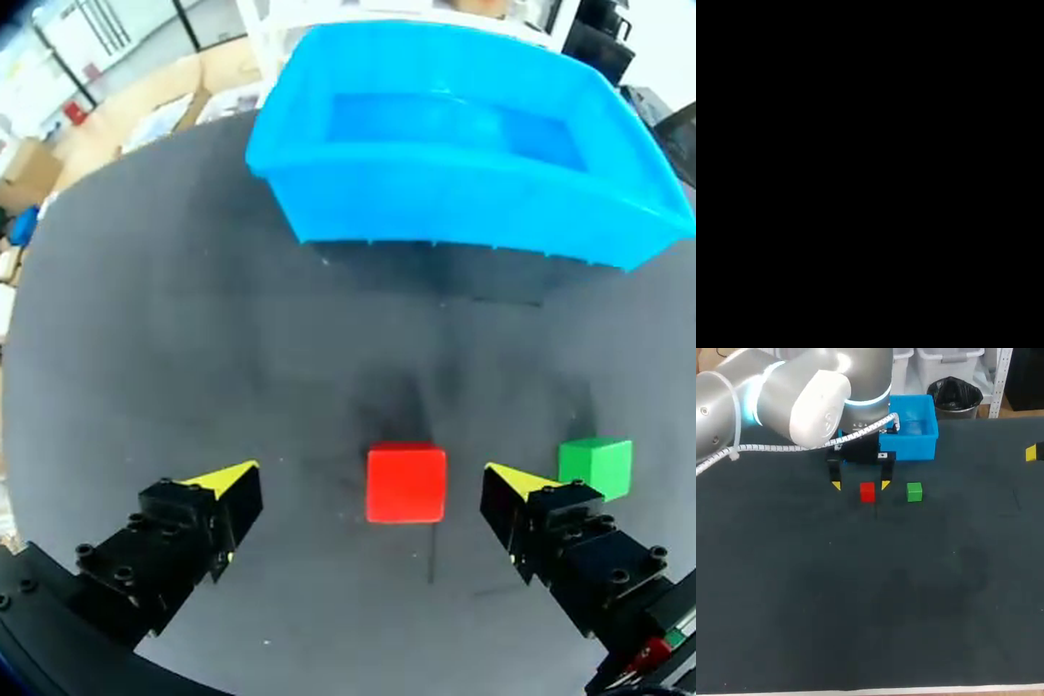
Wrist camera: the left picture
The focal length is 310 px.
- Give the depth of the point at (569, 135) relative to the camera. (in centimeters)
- 16.1 cm
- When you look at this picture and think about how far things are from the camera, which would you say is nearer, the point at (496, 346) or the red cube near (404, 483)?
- The red cube near (404, 483)
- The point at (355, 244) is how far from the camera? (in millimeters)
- 159 mm
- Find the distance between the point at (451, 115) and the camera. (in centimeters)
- 17.2 cm
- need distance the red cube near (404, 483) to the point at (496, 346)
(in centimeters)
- 8.2 cm
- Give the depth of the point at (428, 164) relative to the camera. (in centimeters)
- 9.0 cm
